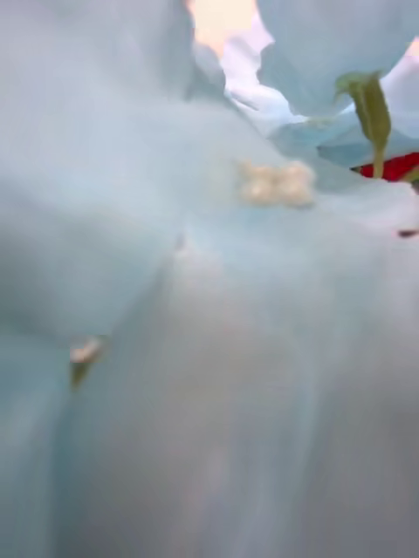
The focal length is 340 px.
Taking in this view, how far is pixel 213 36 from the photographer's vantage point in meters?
0.301
